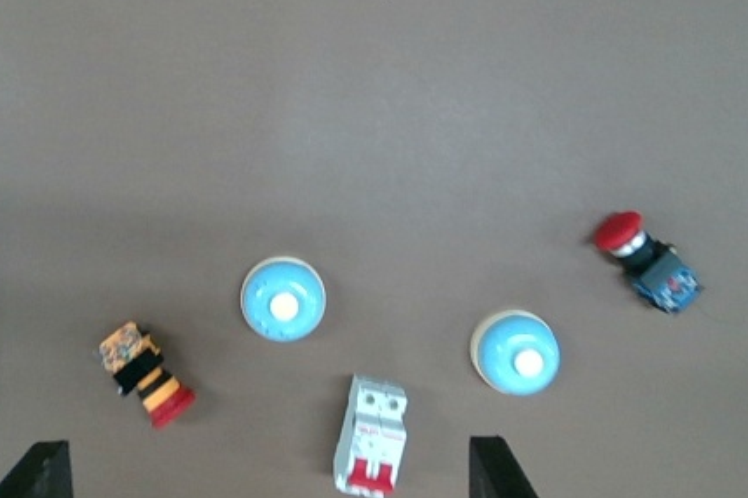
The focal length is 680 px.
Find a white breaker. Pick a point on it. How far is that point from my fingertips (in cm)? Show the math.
Where the fingertips would meet: at (269, 450), depth ~ 16.4 cm
White breaker: at (374, 436), depth ~ 46.2 cm
Ahead = object depth - fingertip depth = 46.2 - 16.4 = 29.8 cm
Right of the fingertips ~ 5.2 cm
Down from the fingertips ~ 9.9 cm
Total distance = sqrt(ahead**2 + right**2 + down**2) = sqrt(29.8**2 + 5.2**2 + 9.9**2) = 31.8 cm
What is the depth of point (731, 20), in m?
0.514
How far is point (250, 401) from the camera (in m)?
0.524
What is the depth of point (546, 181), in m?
0.519
